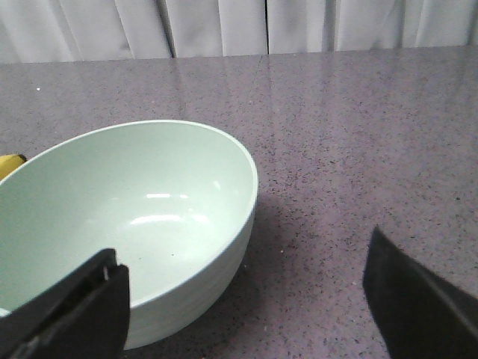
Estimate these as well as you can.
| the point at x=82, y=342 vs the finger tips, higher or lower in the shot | lower |
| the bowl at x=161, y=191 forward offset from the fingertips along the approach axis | 22.6 centimeters |
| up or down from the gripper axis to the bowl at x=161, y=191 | down |
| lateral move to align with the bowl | 7.7 centimeters left |
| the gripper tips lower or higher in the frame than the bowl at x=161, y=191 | lower |
